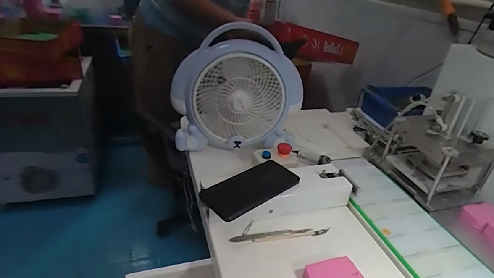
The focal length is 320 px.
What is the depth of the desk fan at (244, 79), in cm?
65.8
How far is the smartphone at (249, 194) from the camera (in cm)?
52.3
